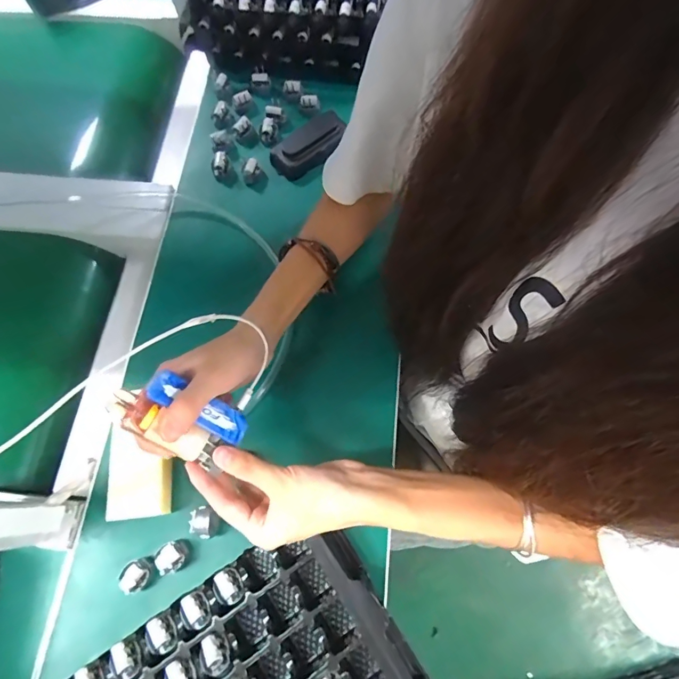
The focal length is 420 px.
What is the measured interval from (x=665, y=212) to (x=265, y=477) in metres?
0.278

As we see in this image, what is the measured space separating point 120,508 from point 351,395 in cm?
24.5

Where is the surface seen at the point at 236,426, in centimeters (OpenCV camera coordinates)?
(-8.0, 6.7, 32.8)

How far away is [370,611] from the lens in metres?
0.352

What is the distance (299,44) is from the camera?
1.861 feet

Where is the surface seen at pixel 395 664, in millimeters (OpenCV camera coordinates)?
(46, 266, 346)

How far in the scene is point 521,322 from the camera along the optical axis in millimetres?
267

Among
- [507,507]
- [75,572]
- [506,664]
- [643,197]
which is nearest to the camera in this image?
[643,197]

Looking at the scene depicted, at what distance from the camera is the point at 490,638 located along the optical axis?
99.9 centimetres

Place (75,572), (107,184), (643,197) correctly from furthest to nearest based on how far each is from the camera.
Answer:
(107,184) → (75,572) → (643,197)

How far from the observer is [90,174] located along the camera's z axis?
0.679m

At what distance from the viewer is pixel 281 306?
371mm

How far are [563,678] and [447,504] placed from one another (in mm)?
996

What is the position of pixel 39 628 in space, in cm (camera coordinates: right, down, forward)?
(-27.2, 26.1, 38.3)

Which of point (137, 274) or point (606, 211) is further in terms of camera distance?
point (137, 274)

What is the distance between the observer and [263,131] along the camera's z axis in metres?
0.551

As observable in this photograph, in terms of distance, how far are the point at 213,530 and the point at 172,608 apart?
0.223ft

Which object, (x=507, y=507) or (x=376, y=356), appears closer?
(x=507, y=507)

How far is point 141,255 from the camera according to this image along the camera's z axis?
0.542m

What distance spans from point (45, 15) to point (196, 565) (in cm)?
83.7

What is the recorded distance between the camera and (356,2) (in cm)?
54.1

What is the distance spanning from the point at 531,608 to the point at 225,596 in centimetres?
97.1
